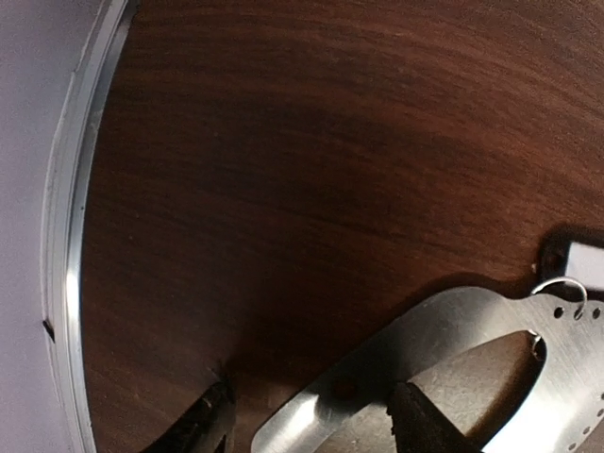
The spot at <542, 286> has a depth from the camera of 83 millimeters.
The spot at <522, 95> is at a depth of 77 millimeters.
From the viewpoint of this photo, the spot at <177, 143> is 86 millimeters away.
